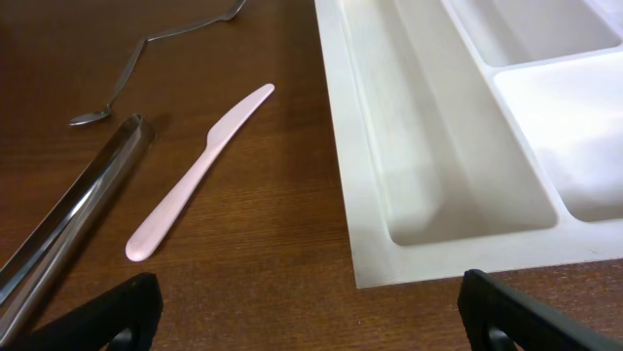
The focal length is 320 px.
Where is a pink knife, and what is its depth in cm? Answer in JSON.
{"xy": [150, 233], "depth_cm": 21.8}
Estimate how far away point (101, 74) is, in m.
0.335
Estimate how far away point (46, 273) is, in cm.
20.9
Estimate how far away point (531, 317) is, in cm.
6.6
